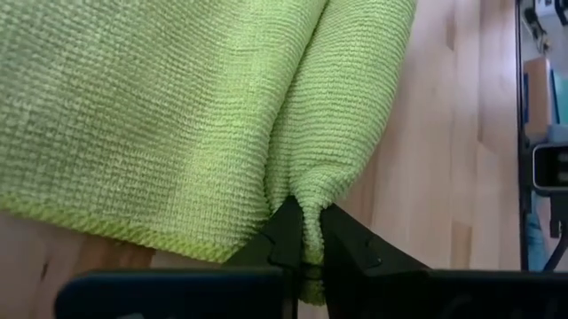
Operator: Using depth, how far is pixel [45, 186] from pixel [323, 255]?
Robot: 7.6 centimeters.
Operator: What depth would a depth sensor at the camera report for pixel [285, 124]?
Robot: 10.8 centimeters.
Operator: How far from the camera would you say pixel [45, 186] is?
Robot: 7.1 centimeters.
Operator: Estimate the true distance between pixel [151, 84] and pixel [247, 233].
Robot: 5.6 centimeters.
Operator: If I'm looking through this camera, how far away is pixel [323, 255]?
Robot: 8.5 centimeters.
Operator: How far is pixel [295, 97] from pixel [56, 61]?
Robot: 7.2 centimeters.
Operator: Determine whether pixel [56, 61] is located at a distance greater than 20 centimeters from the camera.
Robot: No.
